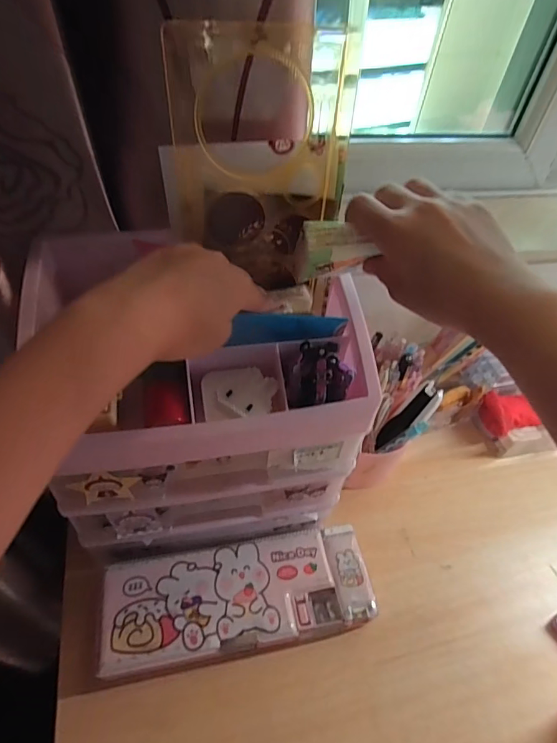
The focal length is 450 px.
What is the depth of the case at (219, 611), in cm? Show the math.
Opposite edges: (101, 625), (368, 573)
Physical size ≈ 24.9 cm
Size in the image = sqrt((368 - 101)^2 + (625 - 573)^2) = 272 px
Depth = focal length * physical size / size in the image = 450 * 24.9 / 272 = 41.2 cm
